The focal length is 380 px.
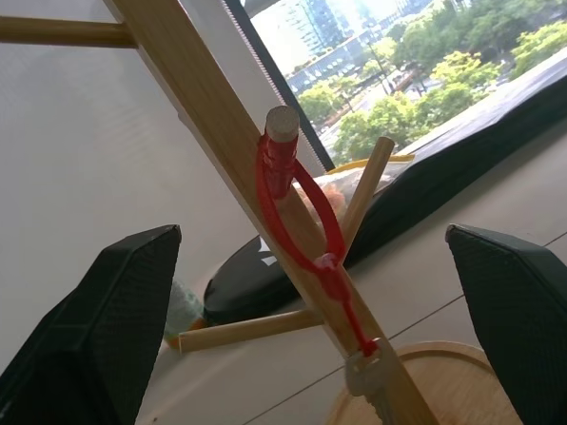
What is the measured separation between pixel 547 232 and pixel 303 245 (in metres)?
0.24

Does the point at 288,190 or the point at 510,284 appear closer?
the point at 510,284

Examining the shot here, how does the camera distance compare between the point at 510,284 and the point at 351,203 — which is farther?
the point at 351,203

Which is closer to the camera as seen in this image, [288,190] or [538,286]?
[538,286]

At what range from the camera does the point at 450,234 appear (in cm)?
10.5

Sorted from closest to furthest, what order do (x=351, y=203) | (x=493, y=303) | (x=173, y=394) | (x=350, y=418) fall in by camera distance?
(x=493, y=303)
(x=351, y=203)
(x=350, y=418)
(x=173, y=394)

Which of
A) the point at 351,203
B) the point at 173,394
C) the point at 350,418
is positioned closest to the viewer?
the point at 351,203

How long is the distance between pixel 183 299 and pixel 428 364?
31.4 cm

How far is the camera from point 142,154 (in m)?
0.74

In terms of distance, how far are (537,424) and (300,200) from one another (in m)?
0.11

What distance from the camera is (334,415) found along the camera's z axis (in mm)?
248

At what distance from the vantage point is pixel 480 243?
8.7 centimetres

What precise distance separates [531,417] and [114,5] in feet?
0.58

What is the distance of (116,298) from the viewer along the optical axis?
0.07 metres

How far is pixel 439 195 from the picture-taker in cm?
43.1

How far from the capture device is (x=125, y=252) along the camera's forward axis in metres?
0.07

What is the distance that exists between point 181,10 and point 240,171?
0.221 feet

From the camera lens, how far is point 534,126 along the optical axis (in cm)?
43.9

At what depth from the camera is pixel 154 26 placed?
0.471ft

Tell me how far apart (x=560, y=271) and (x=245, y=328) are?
6.07 inches

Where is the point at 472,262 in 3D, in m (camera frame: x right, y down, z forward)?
(0.046, 0.012, 0.092)

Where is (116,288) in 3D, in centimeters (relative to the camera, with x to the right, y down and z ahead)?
(-3.0, 1.4, 6.7)

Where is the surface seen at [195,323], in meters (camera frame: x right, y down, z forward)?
(-0.114, 0.144, 0.483)
